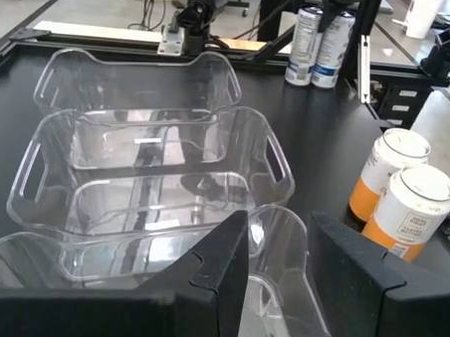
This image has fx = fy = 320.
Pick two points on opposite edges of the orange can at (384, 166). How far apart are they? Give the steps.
True span ≈ 12.4 cm
Edge pixels: (349, 201), (418, 134)
Apparent span = √((418 − 349)² + (201 − 134)²) = 96 px
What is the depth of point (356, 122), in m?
0.626
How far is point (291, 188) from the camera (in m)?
0.324
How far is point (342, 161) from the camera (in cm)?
53.1
